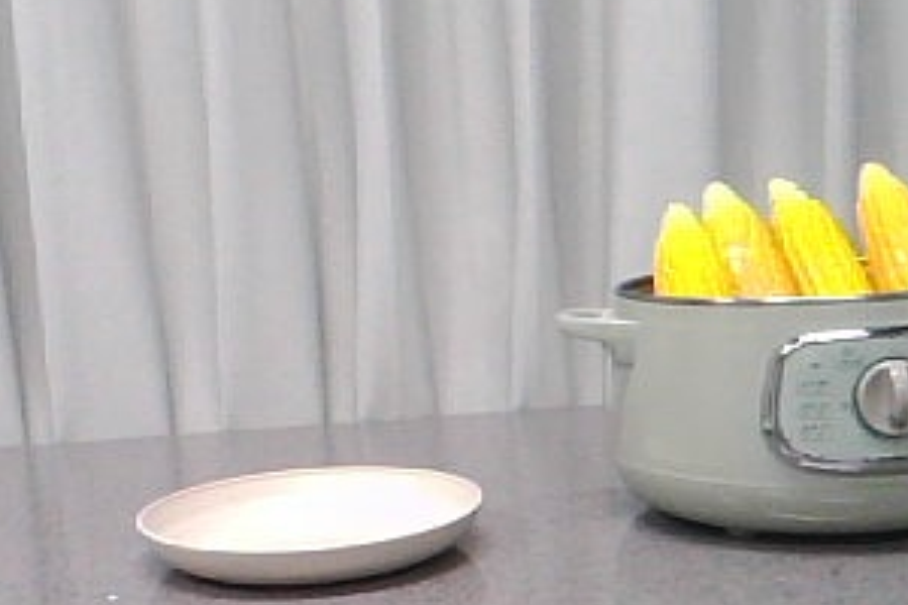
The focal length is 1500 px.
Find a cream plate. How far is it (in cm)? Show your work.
Pixel: (255, 518)
Edge pixels: (137, 524), (467, 524)
Apparent span = 467 − 137 = 330 px
Physical span ≈ 18.9 cm
Depth = focal length × physical span ÷ apparent span = 1500 × 18.9 ÷ 330 = 85.9 cm
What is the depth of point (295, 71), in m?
1.21
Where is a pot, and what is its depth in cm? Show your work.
Pixel: (800, 412)
Edge pixels: (822, 296), (835, 529)
Apparent span = √((835 − 822)² + (529 − 296)²) = 233 px
Physical span ≈ 11.9 cm
Depth = focal length × physical span ÷ apparent span = 1500 × 11.9 ÷ 233 = 76.6 cm
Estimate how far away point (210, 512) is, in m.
0.89
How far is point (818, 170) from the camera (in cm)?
125.7
